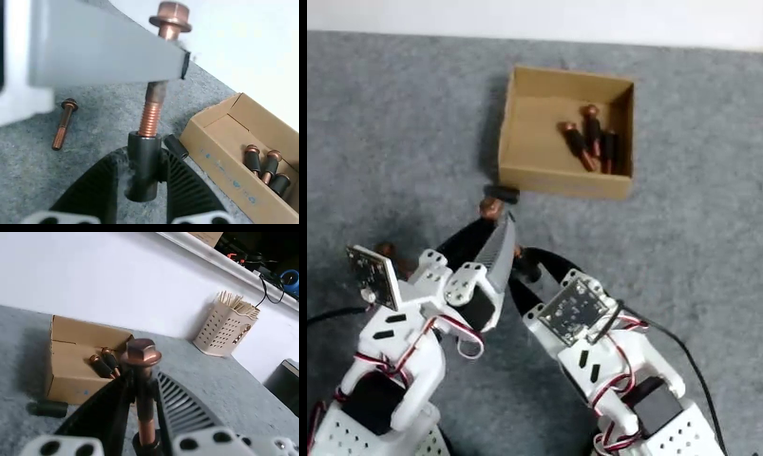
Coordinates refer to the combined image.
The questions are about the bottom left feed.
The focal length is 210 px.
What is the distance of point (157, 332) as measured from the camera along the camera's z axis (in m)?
0.643

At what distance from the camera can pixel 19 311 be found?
0.420m

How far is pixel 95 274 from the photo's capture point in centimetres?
46.1

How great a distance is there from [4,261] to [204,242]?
0.460 m

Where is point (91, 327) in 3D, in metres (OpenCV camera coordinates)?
(-0.109, -0.032, 0.398)

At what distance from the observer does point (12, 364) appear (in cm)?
30.2

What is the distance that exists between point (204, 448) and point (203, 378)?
1.601 ft

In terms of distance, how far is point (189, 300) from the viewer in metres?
0.625

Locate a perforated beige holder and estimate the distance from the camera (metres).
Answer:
(226, 327), 0.671 metres

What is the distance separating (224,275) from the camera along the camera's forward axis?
63.0 cm

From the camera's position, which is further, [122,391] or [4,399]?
[4,399]

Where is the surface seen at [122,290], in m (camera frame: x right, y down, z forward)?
(-0.064, -0.130, 0.512)

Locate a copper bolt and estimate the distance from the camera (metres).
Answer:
(141, 354), 0.116 metres

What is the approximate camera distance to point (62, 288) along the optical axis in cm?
44.7

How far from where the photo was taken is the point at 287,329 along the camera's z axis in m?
0.964

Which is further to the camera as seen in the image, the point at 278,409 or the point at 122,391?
the point at 278,409

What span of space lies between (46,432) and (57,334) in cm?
19.0

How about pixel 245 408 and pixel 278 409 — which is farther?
pixel 278 409

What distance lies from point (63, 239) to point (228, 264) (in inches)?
16.49
